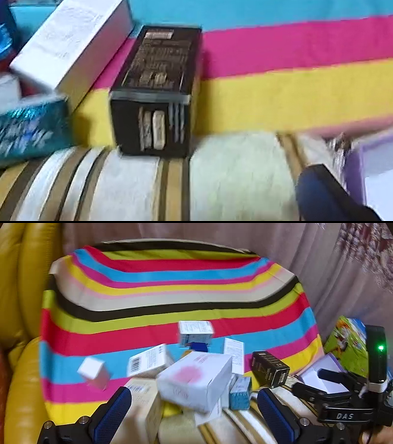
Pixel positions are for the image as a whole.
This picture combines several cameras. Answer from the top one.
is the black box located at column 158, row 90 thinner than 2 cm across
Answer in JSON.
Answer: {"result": false}
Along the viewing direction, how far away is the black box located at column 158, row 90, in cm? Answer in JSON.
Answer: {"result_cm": 16.1}
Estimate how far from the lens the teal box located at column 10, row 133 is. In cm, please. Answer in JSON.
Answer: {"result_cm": 17.6}
